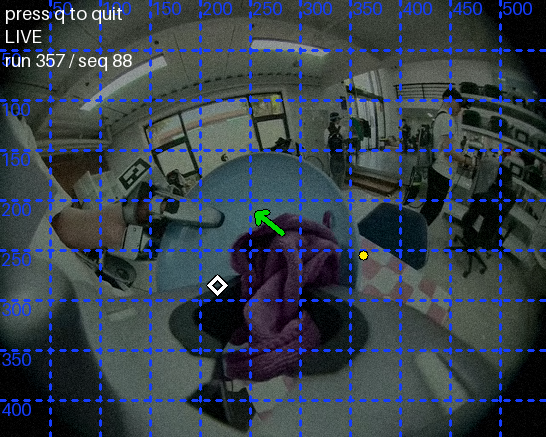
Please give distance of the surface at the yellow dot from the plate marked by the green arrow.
~0.470 meters
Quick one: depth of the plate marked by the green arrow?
~0.158 meters
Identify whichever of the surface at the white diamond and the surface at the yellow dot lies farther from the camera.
The surface at the yellow dot
